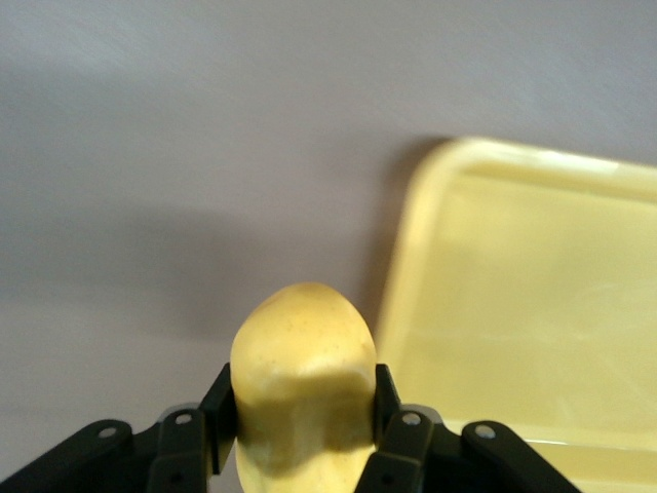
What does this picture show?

It shows a black gripper holding a yellow, potato-like object beside a yellow tray on a grey surface.

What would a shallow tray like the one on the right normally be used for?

It is normally used for holding or carrying food and other small items.

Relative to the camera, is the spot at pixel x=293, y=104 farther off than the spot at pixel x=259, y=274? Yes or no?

no

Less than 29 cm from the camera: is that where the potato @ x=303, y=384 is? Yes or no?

yes

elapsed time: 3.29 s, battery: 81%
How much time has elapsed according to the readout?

3.29 seconds

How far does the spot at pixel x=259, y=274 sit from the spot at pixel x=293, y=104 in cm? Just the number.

12

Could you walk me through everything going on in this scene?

A black two-fingered gripper is holding a smooth, yellow, potato-like object at the bottom of the view. To its right is a shallow yellow tray with rounded corners, resting on a plain grey surface. Soft shadows fall across the surface and the held object.

